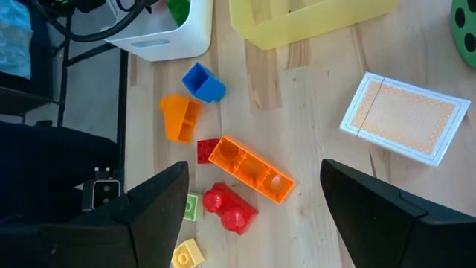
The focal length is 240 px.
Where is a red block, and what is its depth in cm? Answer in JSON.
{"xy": [229, 207], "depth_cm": 28.0}
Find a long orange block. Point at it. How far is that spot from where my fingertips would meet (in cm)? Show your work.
Where the fingertips would meet: pixel (260, 173), depth ≈ 10.9 cm
Long orange block: pixel (252, 169), depth ≈ 27.6 cm
Forward = object depth − fingertip depth = 27.6 − 10.9 = 16.7 cm
Right of the fingertips ≈ 0.7 cm
Down from the fingertips ≈ 2.3 cm
Straight-line distance = √(forward² + right² + down²) = √(16.7² + 0.7² + 2.3²) = 16.9 cm
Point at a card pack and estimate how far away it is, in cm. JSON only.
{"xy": [405, 117], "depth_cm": 23.1}
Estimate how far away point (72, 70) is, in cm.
201.6
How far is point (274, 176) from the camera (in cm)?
27.5
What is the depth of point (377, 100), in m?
0.243
